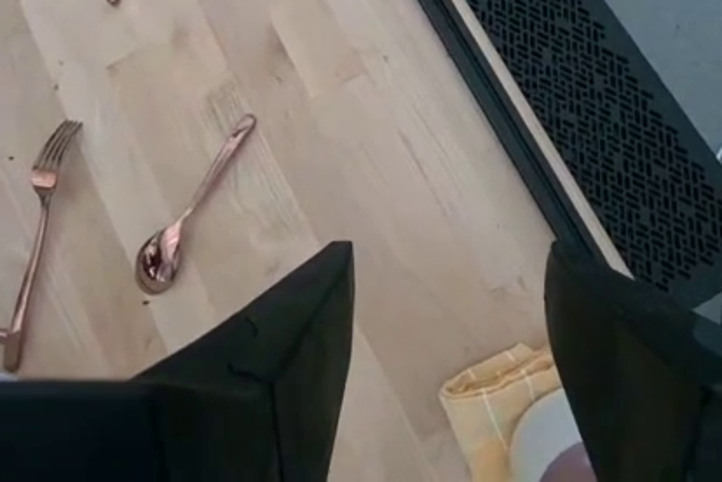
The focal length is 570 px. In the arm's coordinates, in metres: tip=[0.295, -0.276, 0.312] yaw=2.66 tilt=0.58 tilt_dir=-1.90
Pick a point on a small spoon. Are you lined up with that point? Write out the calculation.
Small spoon: at (190, 212)
Where the gripper would land: (447, 289)
Gap right in the image ≈ -0.201 m
Gap up in the image ≈ 0.059 m
Image right, in the arm's axes = (cos(yaw), sin(yaw)) = (cos(2.66), sin(2.66)) = (-0.886, 0.463)
Image up, in the arm's axes = (-sin(yaw), cos(yaw)) = (-0.463, -0.886)
Move = gap right × image right + gap up × image up = -0.201 × (-0.886, 0.463) + 0.059 × (-0.463, -0.886) = (0.151, -0.145) m
Goal = tip + move = (0.295, -0.276) + (0.151, -0.145) = (0.446, -0.421) m
Distance to move = √(0.151² + (-0.145)²) = 0.209 m
Lined up (within 0.02 m)? 0.209 ≥ 0.02, so no
